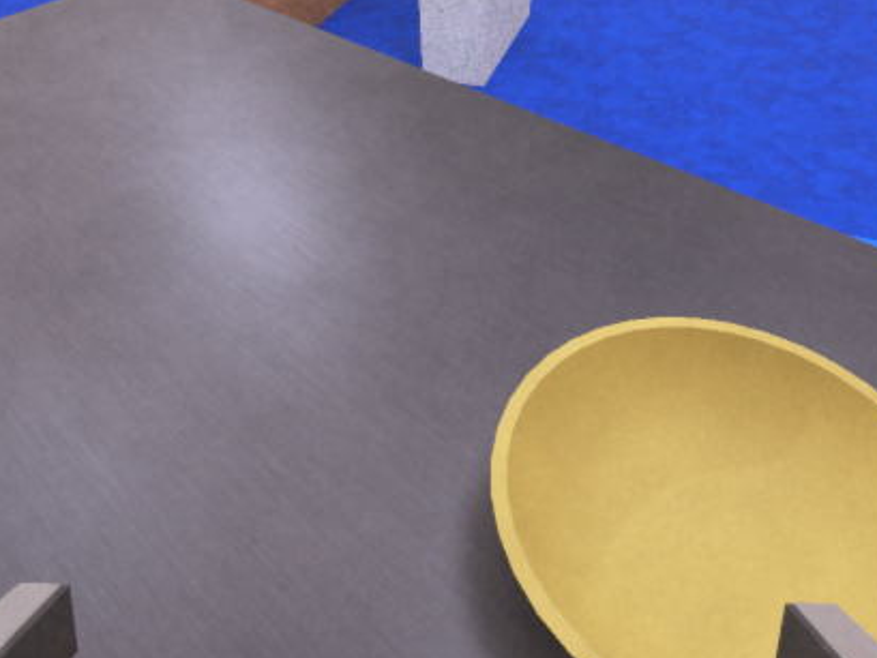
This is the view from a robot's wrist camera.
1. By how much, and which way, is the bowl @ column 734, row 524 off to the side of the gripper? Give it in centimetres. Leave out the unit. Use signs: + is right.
6.4
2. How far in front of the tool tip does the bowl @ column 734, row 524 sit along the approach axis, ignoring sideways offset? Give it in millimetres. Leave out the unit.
41
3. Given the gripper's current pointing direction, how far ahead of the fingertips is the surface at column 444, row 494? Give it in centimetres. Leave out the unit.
5.3
